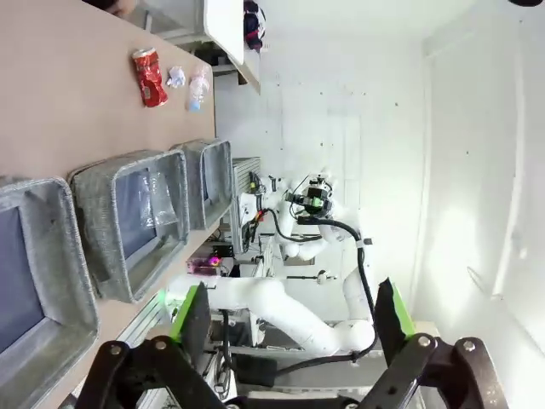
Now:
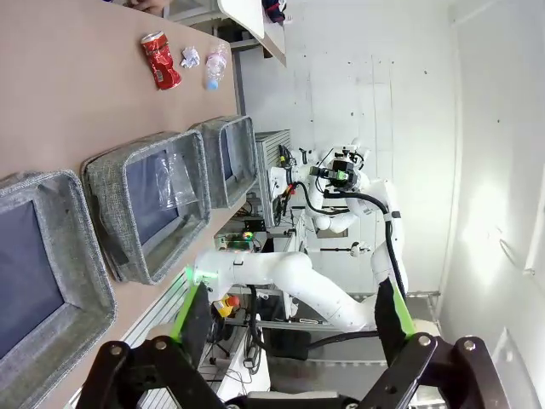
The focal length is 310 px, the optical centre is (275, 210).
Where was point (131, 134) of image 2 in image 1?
[117, 149]
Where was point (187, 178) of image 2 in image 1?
[168, 198]
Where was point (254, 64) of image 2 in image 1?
[227, 90]
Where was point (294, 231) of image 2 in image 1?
[261, 258]
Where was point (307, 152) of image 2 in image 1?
[277, 179]
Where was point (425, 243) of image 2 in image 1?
[391, 272]
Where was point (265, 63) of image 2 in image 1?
[239, 89]
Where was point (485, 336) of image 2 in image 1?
hidden
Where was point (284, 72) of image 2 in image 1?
[258, 100]
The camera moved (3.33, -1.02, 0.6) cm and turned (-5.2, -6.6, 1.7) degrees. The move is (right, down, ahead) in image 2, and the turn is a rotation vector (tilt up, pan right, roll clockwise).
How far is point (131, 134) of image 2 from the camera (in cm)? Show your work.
Match in image 1: (117, 149)
Lens distortion: too large to triangulate
Estimated depth ~ 53.0 cm
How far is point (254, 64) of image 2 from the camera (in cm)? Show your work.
Match in image 1: (227, 90)
Lens distortion: too large to triangulate
Estimated depth ~ 351.9 cm
